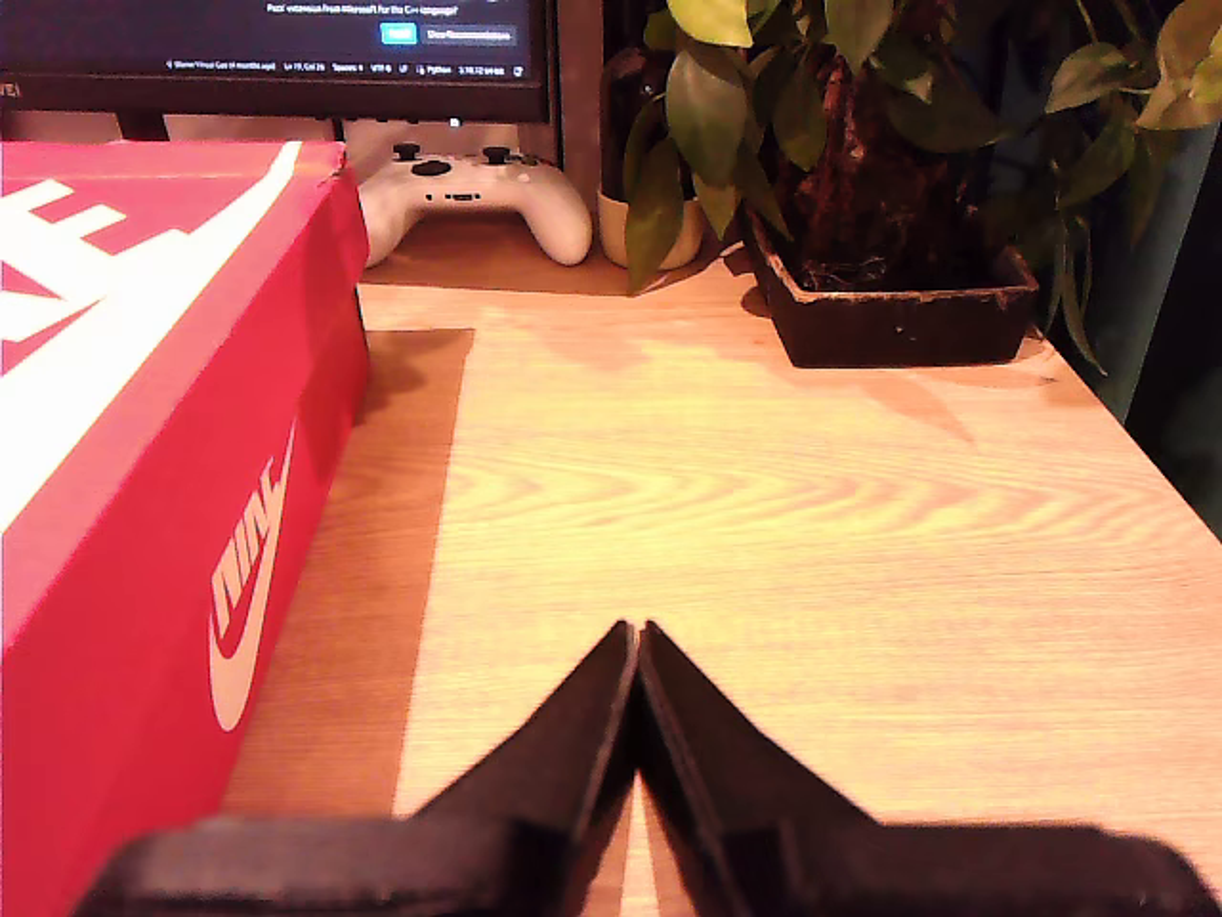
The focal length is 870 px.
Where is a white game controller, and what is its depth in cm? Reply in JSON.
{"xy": [413, 186], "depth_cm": 54.5}
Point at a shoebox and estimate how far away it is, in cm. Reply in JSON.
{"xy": [184, 358], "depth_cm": 23.3}
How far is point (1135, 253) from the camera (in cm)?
50.2
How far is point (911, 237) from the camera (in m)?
0.48
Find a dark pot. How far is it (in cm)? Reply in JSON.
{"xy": [923, 325], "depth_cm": 42.9}
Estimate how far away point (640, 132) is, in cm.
46.5
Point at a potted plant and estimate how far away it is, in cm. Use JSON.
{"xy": [833, 115], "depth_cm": 42.5}
